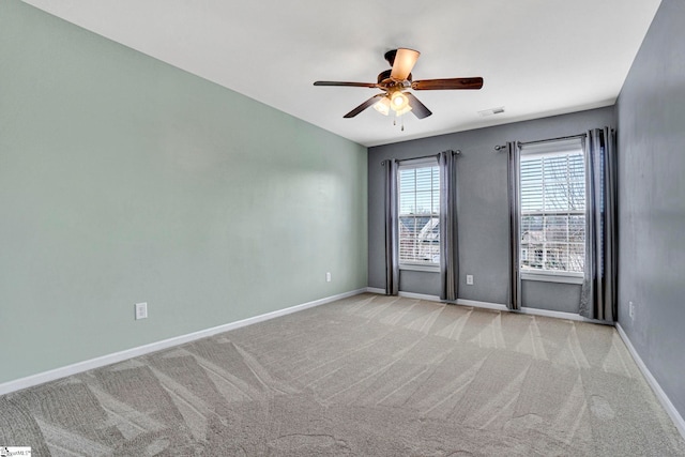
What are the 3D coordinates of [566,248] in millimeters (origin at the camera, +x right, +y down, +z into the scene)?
(2780, 252, 4074)

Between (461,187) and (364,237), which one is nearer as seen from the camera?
(461,187)

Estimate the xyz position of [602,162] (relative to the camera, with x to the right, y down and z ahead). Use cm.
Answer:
(295, -76, 374)

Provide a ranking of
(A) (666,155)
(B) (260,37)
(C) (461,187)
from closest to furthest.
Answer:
1. (A) (666,155)
2. (B) (260,37)
3. (C) (461,187)

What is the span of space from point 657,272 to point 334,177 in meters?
3.74

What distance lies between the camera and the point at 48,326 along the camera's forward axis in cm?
227

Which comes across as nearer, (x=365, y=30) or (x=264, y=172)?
(x=365, y=30)

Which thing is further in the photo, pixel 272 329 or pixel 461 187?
pixel 461 187

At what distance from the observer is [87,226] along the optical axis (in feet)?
8.07

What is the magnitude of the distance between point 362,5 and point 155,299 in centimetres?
281

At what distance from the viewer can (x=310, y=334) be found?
336 centimetres

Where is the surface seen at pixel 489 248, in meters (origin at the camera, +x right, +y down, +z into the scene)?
(2.03, 0.28, 4.52)

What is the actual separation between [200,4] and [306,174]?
2469mm

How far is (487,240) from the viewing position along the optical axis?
4543mm

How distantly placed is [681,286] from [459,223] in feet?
9.89

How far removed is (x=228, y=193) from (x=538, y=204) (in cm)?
383

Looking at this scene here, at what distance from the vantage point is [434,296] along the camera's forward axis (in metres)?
4.98

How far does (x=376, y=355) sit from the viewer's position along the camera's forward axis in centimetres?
280

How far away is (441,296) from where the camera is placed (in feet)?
15.8

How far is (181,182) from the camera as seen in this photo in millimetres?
3064

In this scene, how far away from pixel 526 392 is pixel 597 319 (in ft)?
7.57

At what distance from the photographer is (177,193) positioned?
3027 mm

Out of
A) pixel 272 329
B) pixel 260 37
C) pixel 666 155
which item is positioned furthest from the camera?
pixel 272 329
